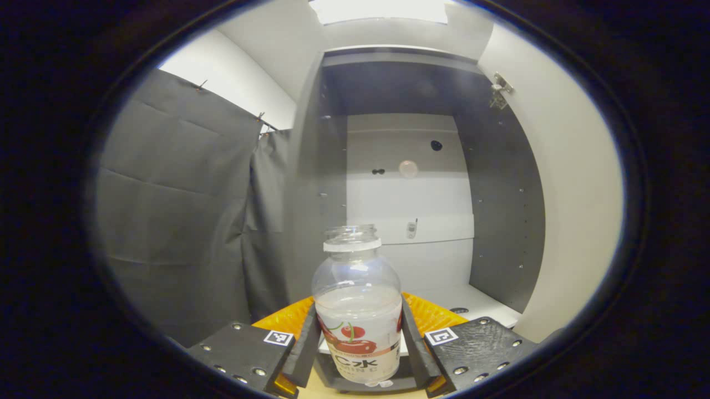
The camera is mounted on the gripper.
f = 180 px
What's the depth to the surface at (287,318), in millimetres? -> 88 mm
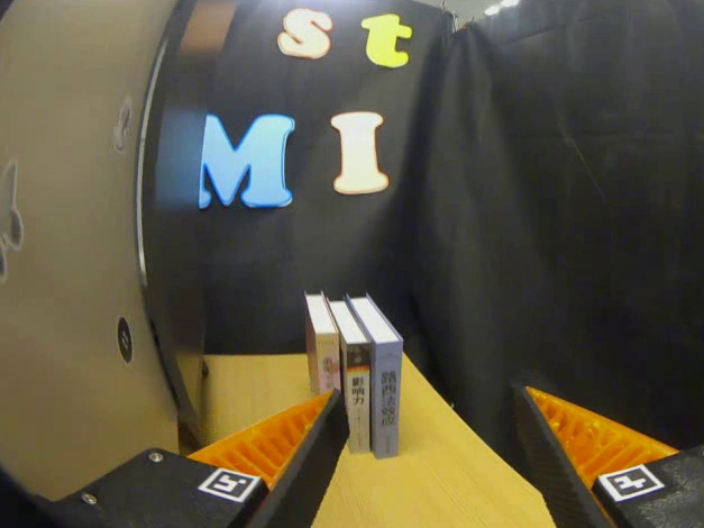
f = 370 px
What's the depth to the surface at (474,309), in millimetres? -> 1008 mm
